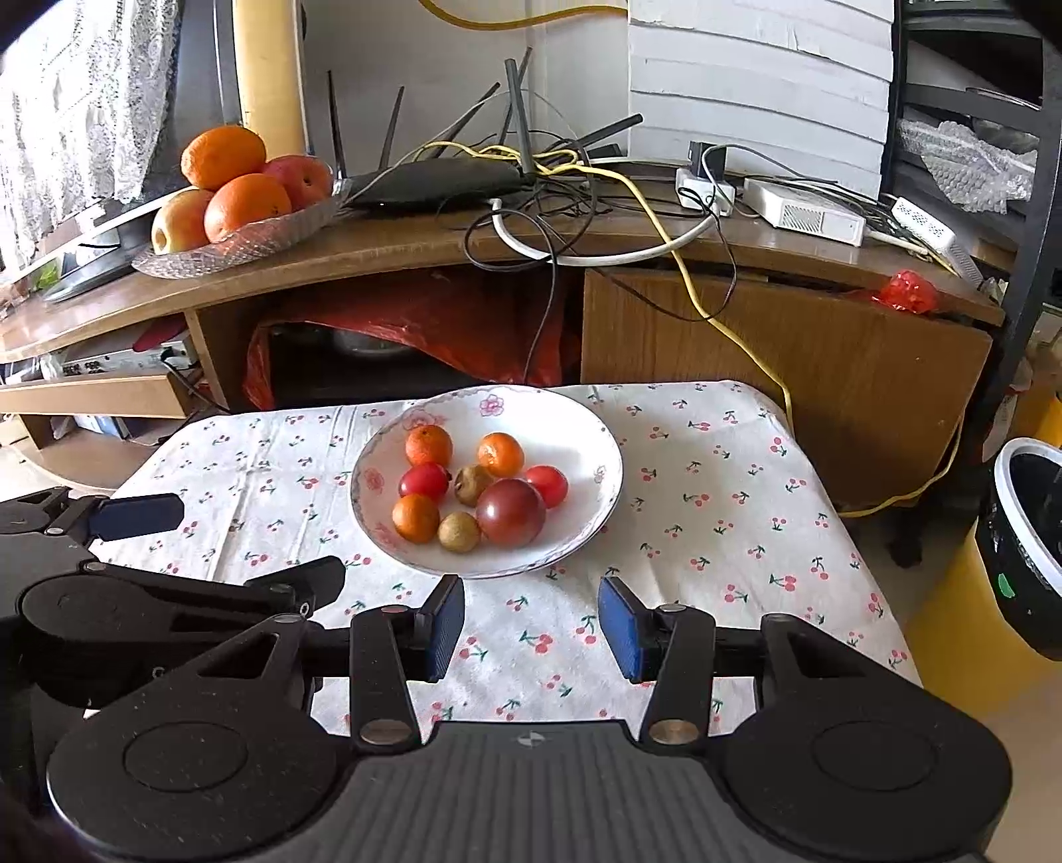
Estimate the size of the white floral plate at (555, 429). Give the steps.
Actual size: about 18.0 cm
Edge pixels: (351, 500), (622, 463)
Apparent size = sqrt((622 - 351)^2 + (500 - 463)^2) = 274 px
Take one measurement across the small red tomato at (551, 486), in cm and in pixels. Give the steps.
Actual size: about 2.8 cm
Edge pixels: (536, 466), (562, 500)
Apparent size = sqrt((562 - 536)^2 + (500 - 466)^2) = 43 px
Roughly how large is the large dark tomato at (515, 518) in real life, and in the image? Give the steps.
Actual size: about 4.1 cm
Edge pixels: (489, 486), (532, 539)
Apparent size = sqrt((532 - 489)^2 + (539 - 486)^2) = 68 px
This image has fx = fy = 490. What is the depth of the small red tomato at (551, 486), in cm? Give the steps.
Distance = focal length * actual size / apparent size = 490 * 2.8 / 43 = 31.9 cm
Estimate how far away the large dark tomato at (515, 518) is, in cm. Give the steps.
Distance = focal length * actual size / apparent size = 490 * 4.1 / 68 = 29.5 cm
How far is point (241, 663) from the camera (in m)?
0.071
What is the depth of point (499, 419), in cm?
39.0
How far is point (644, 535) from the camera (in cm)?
31.5
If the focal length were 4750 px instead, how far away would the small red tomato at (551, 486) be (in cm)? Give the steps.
Distance = focal length * actual size / apparent size = 4750 * 2.8 / 43 = 309.3 cm
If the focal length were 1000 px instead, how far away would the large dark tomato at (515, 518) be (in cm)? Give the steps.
Distance = focal length * actual size / apparent size = 1000 * 4.1 / 68 = 60.3 cm
